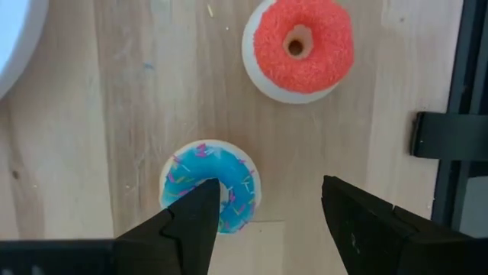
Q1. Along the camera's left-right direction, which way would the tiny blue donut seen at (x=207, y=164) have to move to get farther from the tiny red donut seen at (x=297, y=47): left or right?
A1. Left.

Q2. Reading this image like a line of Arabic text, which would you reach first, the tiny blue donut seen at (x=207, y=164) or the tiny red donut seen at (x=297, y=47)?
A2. The tiny red donut.

